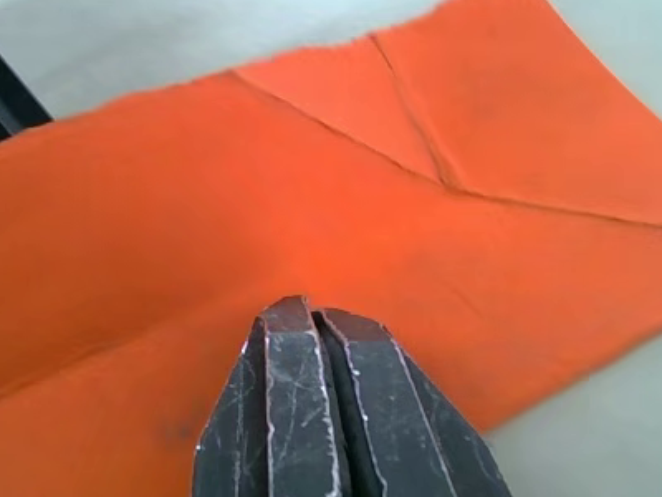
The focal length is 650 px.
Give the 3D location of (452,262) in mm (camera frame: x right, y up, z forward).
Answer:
(21, -2, 116)

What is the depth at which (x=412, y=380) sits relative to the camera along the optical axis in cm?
7.3

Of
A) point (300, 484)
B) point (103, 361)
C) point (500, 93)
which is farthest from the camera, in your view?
point (500, 93)

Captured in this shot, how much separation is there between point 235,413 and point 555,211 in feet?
0.25

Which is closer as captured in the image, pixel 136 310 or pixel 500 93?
pixel 136 310

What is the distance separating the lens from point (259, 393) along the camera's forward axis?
0.07 metres

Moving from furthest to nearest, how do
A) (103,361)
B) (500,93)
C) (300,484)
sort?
1. (500,93)
2. (103,361)
3. (300,484)

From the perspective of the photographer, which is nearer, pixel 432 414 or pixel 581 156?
pixel 432 414

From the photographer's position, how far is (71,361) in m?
0.10

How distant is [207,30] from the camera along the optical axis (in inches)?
6.74

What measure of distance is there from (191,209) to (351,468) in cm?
6.3

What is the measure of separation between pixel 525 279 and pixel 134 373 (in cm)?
6.7

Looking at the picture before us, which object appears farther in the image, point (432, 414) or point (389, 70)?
point (389, 70)

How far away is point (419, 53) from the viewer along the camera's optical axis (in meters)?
0.14

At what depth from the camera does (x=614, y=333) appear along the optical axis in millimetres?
109

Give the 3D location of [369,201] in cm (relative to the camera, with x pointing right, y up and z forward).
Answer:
(0.7, 0.9, 11.9)

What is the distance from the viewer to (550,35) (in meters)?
0.15

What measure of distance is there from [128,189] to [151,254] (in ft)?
0.04

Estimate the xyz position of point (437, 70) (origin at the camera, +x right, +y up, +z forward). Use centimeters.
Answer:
(2.3, 3.8, 14.1)

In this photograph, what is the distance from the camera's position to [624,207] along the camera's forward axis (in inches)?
4.77

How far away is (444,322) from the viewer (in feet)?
0.36

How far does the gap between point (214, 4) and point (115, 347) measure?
0.11m
